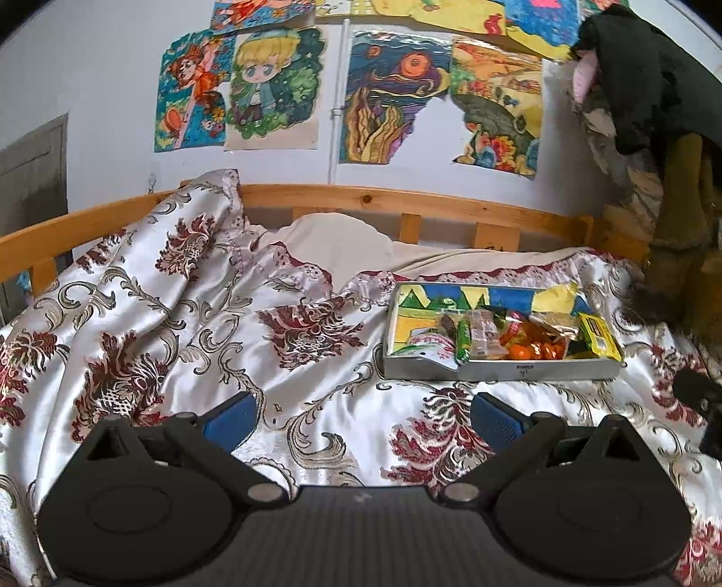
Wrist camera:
From the surface at [264, 212] to the surface at [377, 210] it is 27.0 cm.
Comparing the surface at [155, 187] and the surface at [272, 469], the more distant object is the surface at [155, 187].
Between the surface at [290, 194] and the surface at [166, 203], the one closer to the camera is the surface at [166, 203].
A string stretched from the surface at [166, 203] to the surface at [203, 134] would measure 38.4 cm.
